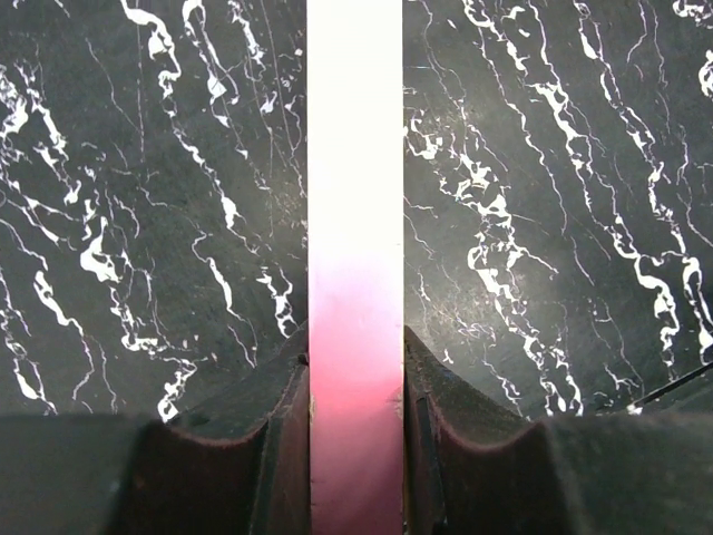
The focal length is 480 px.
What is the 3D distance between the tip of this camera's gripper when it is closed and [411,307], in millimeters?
310

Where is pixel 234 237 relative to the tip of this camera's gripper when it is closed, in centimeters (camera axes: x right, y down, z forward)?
(-11.1, -4.6, 29.0)

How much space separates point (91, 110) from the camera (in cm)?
42.4

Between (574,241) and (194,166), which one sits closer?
(194,166)

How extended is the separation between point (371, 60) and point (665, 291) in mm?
479

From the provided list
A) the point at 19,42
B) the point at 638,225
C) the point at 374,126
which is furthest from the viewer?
the point at 638,225

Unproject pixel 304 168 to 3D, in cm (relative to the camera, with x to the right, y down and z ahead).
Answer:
(-4.7, -8.9, 44.0)

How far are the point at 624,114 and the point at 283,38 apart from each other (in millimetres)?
330

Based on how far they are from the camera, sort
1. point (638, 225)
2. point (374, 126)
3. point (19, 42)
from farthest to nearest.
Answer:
1. point (638, 225)
2. point (19, 42)
3. point (374, 126)

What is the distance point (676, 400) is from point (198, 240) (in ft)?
1.640

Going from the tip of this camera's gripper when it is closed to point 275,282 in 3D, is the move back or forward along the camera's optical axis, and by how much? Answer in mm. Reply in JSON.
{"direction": "forward", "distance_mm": 295}

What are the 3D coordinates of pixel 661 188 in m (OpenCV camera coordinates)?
(0.301, -0.077, 0.465)

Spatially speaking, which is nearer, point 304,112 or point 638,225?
point 304,112

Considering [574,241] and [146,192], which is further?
[574,241]

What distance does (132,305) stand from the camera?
0.437m

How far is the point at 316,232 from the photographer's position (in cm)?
11.2

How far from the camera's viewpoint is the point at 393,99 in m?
0.111

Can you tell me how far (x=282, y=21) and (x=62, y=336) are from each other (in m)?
0.343

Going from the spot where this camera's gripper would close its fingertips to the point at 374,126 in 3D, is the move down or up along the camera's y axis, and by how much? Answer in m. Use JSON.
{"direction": "up", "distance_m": 0.052}

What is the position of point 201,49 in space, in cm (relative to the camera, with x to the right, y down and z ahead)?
(-13.7, -19.2, 42.7)

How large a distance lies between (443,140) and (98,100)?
12.17 inches

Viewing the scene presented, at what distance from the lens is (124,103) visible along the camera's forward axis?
1.396ft

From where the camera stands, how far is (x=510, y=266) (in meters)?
0.459

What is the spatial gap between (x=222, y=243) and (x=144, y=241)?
69 millimetres

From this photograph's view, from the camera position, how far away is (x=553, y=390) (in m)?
0.470

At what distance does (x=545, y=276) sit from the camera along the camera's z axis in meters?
0.462

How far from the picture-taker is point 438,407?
0.269 feet
